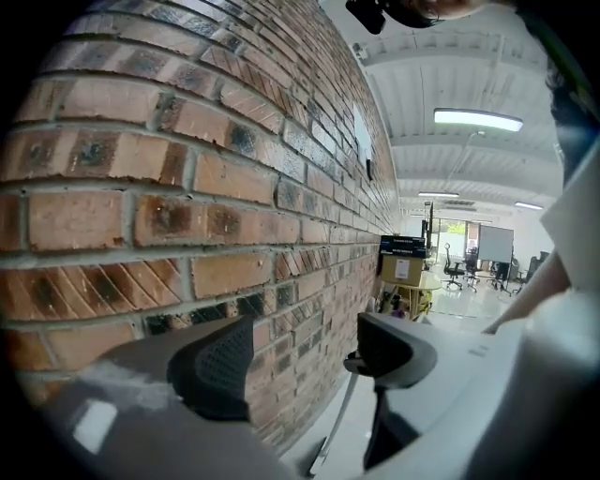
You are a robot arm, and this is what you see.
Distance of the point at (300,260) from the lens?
278 millimeters
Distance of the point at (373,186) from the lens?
760 millimeters
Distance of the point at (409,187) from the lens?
3454 millimeters
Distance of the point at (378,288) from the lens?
1292 millimeters
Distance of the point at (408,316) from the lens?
1314 millimeters
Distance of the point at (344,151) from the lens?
405 millimeters
